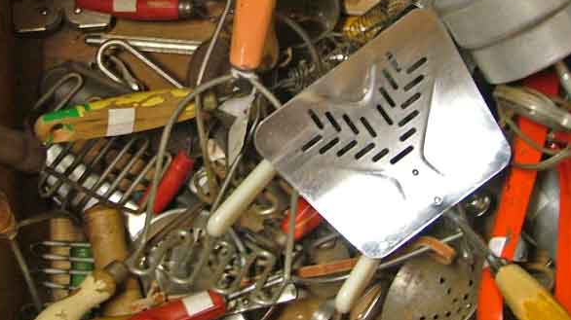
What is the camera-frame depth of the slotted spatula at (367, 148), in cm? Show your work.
Edges: (290, 185), (462, 55)
Physical span across the view ≈ 19.7 cm
Span in the image = sqrt((462 - 290)^2 + (185 - 55)^2) = 216 px
Focal length ≈ 880 px
Depth = focal length * physical span / span in the image = 880 * 19.7 / 216 = 80.3 cm
